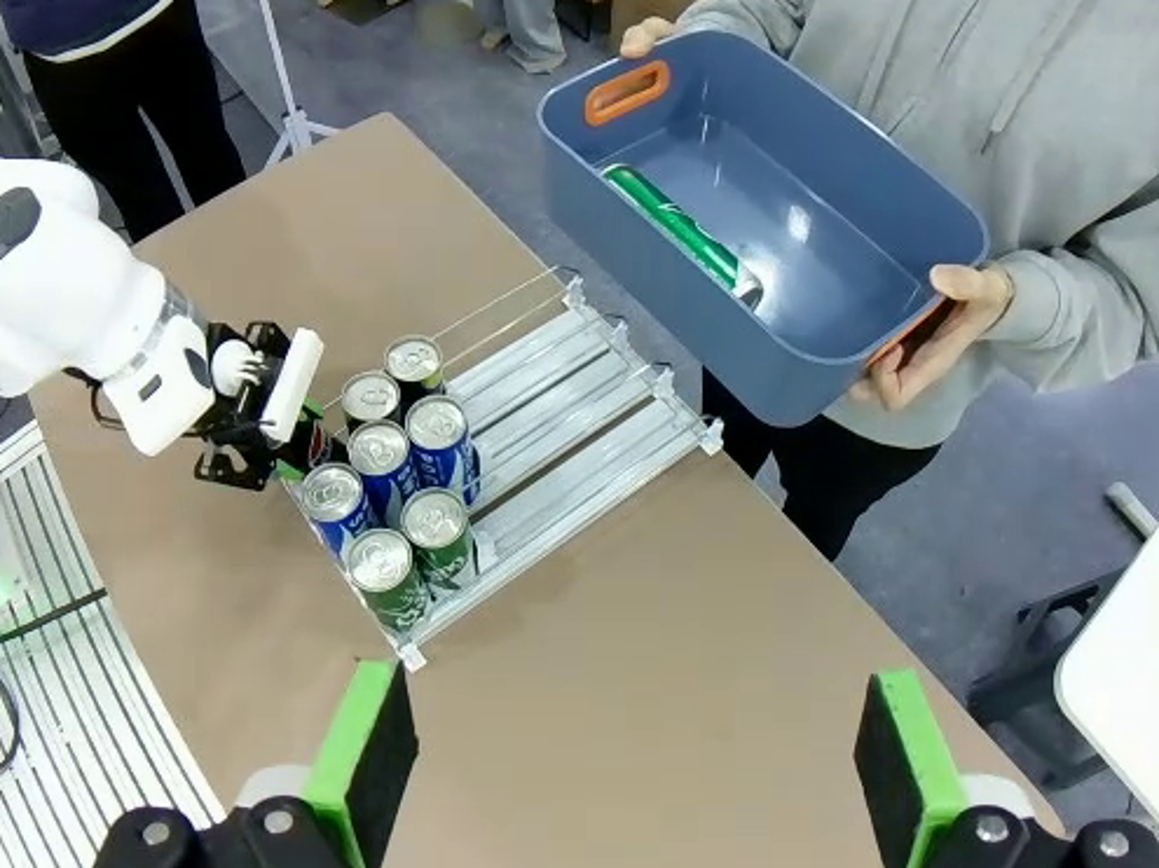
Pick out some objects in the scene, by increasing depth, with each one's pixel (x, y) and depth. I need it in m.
1. green soda can: [380, 565]; 0.624 m
2. green soda can: [436, 522]; 0.644 m
3. blue soda can: [333, 497]; 0.646 m
4. blue soda can: [380, 452]; 0.669 m
5. blue soda can: [436, 426]; 0.685 m
6. white metal rack: [567, 422]; 0.849 m
7. black stool: [1047, 628]; 1.684 m

